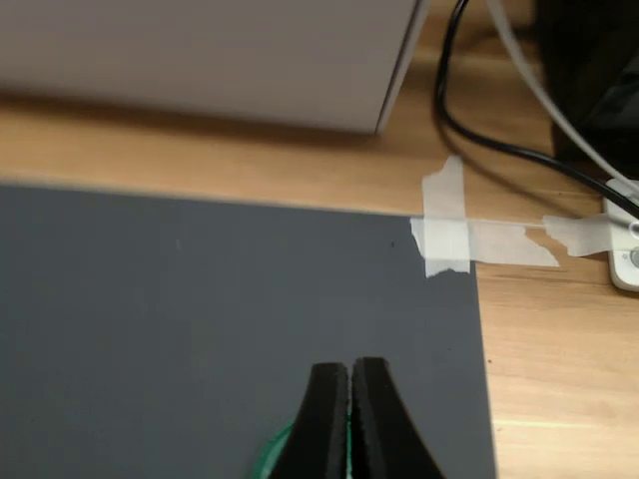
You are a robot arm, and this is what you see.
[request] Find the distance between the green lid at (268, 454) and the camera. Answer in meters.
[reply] 0.340 meters
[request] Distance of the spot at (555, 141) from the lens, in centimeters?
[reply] 46.3 centimeters
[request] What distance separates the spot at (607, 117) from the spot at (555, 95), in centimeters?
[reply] 6.9 centimeters
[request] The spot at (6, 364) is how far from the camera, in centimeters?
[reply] 36.0 centimeters
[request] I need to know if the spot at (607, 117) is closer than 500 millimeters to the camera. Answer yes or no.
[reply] yes
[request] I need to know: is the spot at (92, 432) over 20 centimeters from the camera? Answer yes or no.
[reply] yes
